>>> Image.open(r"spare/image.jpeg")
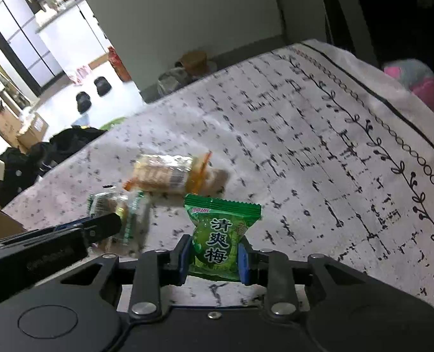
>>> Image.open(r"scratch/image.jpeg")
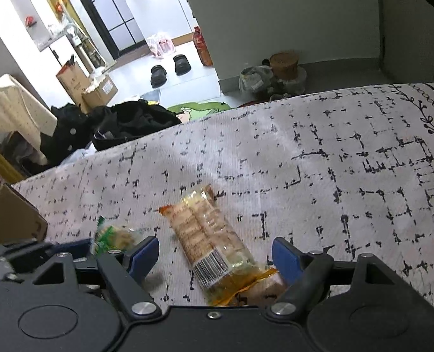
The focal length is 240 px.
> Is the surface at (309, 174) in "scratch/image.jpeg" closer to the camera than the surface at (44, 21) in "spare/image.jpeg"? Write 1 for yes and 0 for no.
1
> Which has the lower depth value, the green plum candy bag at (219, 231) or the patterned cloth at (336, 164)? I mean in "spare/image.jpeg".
The green plum candy bag.
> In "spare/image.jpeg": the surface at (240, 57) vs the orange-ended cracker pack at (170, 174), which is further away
The surface at (240, 57).
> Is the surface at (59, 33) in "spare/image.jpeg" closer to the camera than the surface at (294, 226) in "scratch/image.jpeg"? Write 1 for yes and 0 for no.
0
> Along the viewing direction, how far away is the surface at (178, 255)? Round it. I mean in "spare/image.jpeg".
Roughly 10 centimeters.
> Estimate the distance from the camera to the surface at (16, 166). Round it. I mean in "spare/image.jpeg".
Roughly 104 centimeters.
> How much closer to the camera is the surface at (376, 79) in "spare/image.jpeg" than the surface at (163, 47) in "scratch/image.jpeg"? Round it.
173 centimeters.
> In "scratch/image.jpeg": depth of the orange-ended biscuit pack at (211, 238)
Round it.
Roughly 15 centimeters.
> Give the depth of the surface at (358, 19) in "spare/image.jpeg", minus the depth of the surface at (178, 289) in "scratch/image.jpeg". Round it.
4 centimeters.
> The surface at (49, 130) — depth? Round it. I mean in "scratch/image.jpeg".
Roughly 87 centimeters.
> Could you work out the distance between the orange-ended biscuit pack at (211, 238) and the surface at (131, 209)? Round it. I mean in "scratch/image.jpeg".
Roughly 13 centimeters.
